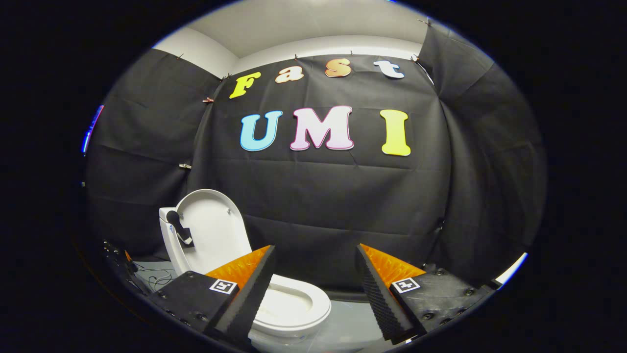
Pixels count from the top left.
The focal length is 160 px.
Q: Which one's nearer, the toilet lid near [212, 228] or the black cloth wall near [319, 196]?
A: the toilet lid
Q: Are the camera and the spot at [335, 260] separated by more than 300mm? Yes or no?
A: yes
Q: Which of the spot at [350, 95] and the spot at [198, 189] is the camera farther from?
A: the spot at [198, 189]
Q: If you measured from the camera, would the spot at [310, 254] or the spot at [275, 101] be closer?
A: the spot at [310, 254]
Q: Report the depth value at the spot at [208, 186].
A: 1050mm
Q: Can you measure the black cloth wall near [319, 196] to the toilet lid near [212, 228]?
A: 533mm
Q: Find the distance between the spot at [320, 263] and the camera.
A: 780mm
